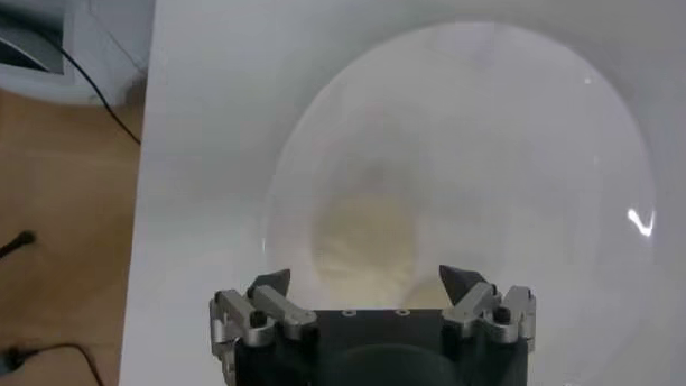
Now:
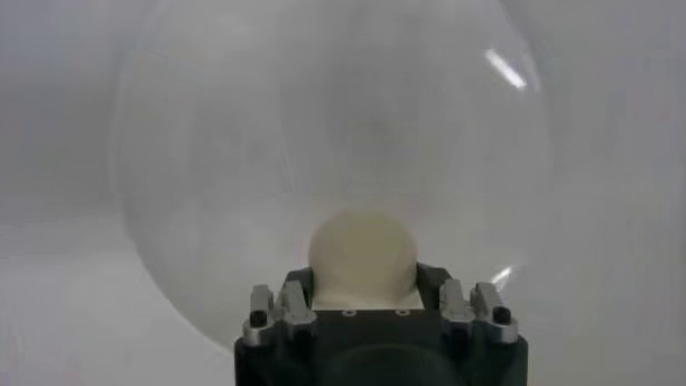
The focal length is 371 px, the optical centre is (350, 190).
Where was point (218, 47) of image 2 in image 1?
[372, 118]
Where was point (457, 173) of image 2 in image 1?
[558, 262]
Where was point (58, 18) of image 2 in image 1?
[240, 70]
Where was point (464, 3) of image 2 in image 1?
[600, 112]
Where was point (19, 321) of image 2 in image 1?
[149, 327]
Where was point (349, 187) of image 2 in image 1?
[456, 259]
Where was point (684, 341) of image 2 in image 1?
out of view
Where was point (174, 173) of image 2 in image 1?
[310, 222]
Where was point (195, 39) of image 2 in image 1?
[356, 109]
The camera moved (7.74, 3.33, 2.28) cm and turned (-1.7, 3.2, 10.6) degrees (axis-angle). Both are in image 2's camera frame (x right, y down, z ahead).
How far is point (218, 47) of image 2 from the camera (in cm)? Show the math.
Match in image 1: (372, 118)
Lens distortion: small
Corrected for the turn = (372, 118) rotated by (1.7, -3.2, -10.6) degrees = (337, 106)
Parallax in x = 337 − 218 = 119 px
Pixels from centre = 337 − 350 = -13 px
Depth = (focal length × move right − pixels from centre × move ahead) ÷ parallax = (371 × 7.74 − (-13) × 2.28) ÷ 119 = (2871.54 − (-29.64)) ÷ 119 = 2901.18 ÷ 119 = 24.4 cm
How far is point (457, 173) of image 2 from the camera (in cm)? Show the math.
Match in image 1: (558, 262)
Lens distortion: small
Corrected for the turn = (558, 262) rotated by (1.7, -3.2, -10.6) degrees = (539, 213)
Parallax in x = 539 − 457 = 82 px
Pixels from centre = 539 − 350 = 189 px
Depth = (focal length × move right − pixels from centre × move ahead) ÷ parallax = (371 × 7.74 − 189 × 2.28) ÷ 82 = (2871.54 − 430.92) ÷ 82 = 2440.62 ÷ 82 = 29.8 cm
